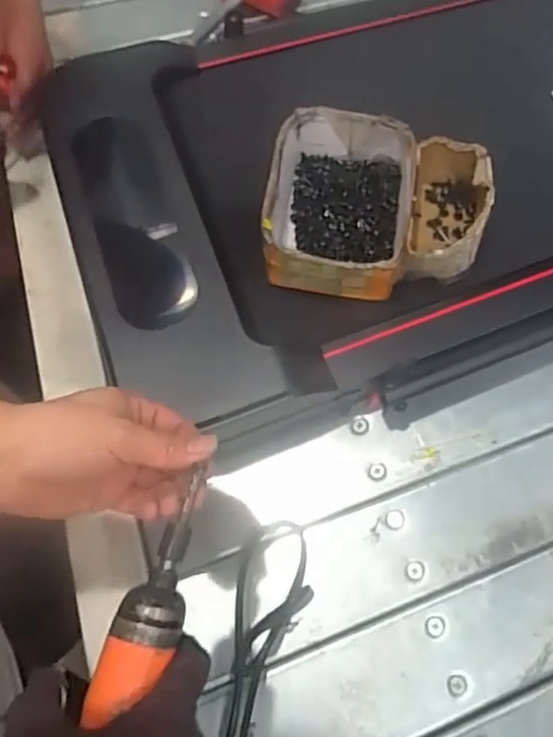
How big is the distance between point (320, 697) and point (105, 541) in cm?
24.0

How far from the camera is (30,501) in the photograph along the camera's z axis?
41.7cm

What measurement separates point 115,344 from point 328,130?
311 mm

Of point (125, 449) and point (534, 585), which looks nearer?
point (125, 449)

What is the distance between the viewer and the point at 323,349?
0.613 m

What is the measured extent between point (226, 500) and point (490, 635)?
0.277 metres

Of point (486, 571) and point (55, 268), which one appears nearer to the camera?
point (486, 571)

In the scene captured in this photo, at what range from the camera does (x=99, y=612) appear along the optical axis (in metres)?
0.619

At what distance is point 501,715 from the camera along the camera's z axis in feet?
1.830

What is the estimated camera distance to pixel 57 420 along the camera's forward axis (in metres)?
0.410

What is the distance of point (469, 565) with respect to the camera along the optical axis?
1.968 ft

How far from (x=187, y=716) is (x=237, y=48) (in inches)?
29.21

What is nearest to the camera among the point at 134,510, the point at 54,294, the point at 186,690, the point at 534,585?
the point at 186,690

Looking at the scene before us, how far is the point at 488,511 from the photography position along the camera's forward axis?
61.7 centimetres

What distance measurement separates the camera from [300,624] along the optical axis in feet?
1.979

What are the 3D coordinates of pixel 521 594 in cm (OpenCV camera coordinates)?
(23.3, 21.2, 58.8)

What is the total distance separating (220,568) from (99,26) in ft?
2.758

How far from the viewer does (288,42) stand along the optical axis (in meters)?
0.791

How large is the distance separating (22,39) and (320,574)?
0.742m

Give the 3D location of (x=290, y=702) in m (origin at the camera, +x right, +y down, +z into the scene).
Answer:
(0.018, 0.287, 0.581)

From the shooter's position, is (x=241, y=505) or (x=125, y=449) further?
(x=241, y=505)

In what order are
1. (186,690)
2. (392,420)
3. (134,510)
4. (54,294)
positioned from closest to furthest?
(186,690), (134,510), (392,420), (54,294)

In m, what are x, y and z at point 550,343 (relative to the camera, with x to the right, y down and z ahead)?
(0.283, -0.026, 0.614)
